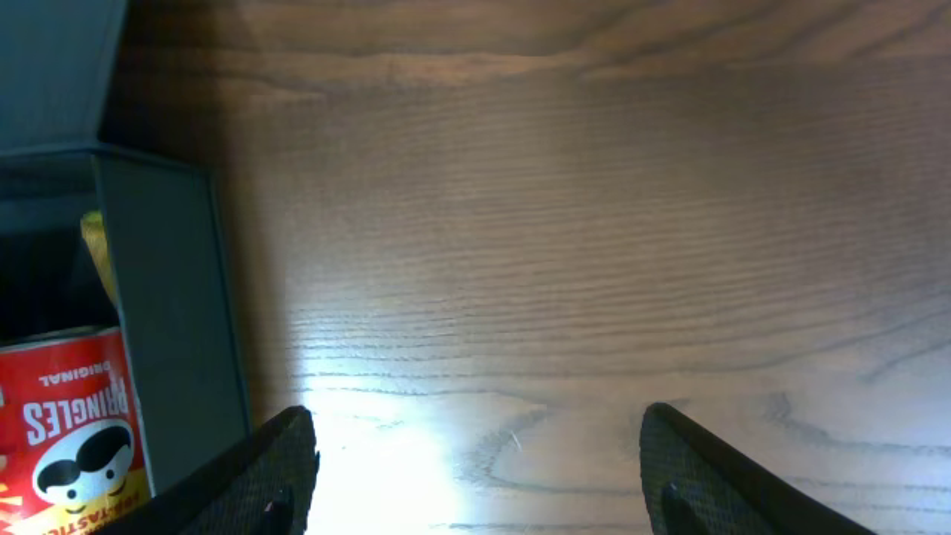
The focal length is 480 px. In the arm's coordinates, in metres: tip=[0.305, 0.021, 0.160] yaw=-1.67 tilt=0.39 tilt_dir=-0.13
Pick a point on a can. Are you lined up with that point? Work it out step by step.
Can: pixel (75, 480)
Where the gripper would land: (468, 316)
Error right in the image ≈ -0.171 m
Error up in the image ≈ -0.066 m
Image right, in the arm's axes = (cos(yaw), sin(yaw)) = (cos(-1.67), sin(-1.67)) = (-0.099, -0.995)
Image up, in the arm's axes = (-sin(yaw), cos(yaw)) = (0.995, -0.099)
Move = error right · image right + error up · image up = -0.171 · (-0.099, -0.995) + (-0.066) · (0.995, -0.099) = (-0.049, 0.177) m
New position = tip + move = (0.305, 0.021) + (-0.049, 0.177) = (0.256, 0.198) m
Length of the move = √((-0.049)² + 0.177²) = 0.184 m
Lined up (within 0.02 m)? 0.184 ≥ 0.02, so no
